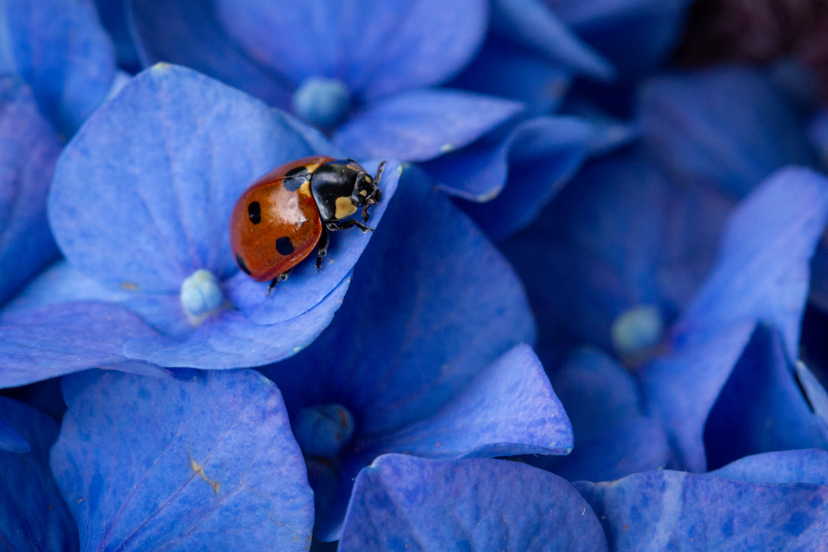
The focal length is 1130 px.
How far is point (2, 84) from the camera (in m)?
0.055
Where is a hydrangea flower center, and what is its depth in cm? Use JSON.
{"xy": [324, 430], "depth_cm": 5.1}
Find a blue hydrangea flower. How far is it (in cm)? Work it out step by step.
Location: (421, 357)
Endpoints: (322, 538), (484, 237)
Size in the image = sqrt((484 - 322)**2 + (538 - 237)**2) = 342 px
Actual size ~ 1.6 cm
Distance = focal length * actual size / size in the image = 1130 * 1.6 / 342 = 5.3 cm
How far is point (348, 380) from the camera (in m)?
0.054
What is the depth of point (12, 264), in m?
0.054
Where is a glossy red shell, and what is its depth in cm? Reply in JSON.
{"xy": [275, 223], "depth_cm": 4.8}
